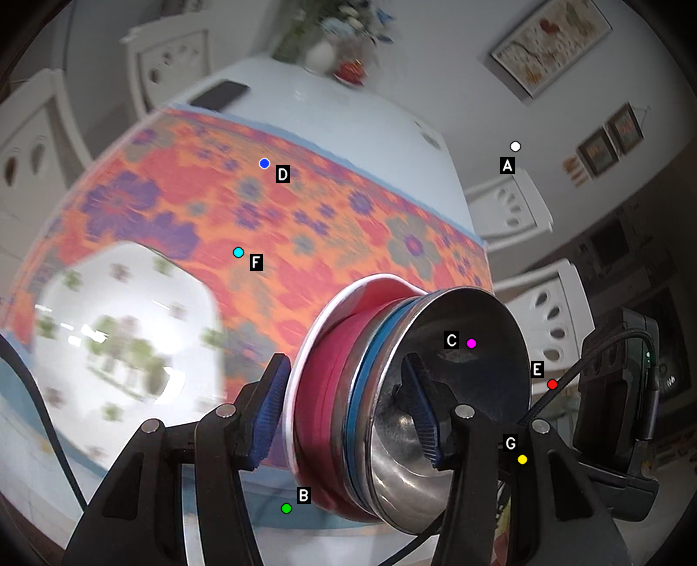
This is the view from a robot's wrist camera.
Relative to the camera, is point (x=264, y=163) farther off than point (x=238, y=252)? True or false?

True

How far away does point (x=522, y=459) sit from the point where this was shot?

6.1cm

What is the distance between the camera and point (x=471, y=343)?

14.9cm

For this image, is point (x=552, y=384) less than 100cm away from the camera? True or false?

True

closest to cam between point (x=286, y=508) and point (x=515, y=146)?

Point (x=286, y=508)

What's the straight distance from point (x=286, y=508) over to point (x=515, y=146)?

135.8cm

